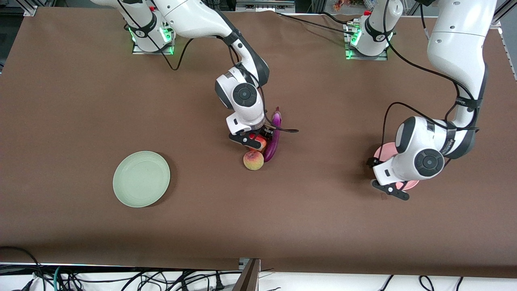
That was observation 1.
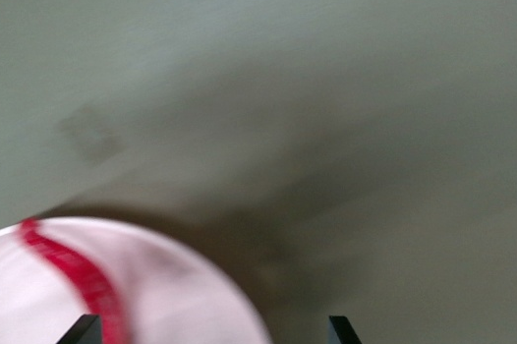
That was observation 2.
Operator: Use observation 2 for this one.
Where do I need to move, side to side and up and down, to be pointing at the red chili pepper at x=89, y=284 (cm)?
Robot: 7.0 cm left and 0.3 cm up
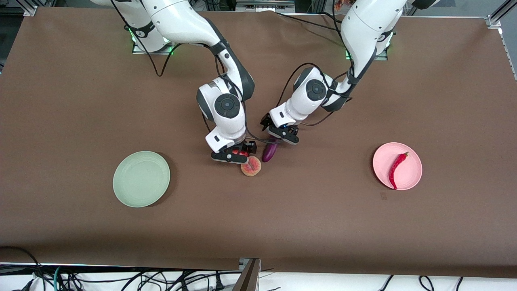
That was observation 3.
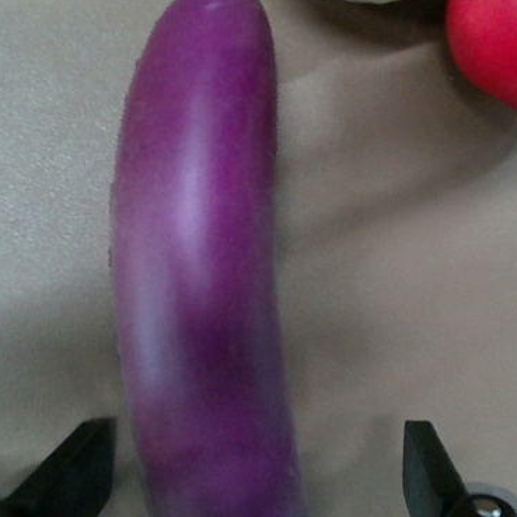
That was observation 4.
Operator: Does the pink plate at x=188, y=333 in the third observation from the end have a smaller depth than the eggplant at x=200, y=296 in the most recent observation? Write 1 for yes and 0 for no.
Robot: 0
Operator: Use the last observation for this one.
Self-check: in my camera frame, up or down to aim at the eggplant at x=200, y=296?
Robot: up
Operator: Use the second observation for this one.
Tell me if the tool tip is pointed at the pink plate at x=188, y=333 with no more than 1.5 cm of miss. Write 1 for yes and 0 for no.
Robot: 0
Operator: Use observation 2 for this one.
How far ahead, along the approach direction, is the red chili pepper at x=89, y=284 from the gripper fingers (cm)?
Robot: about 4.0 cm
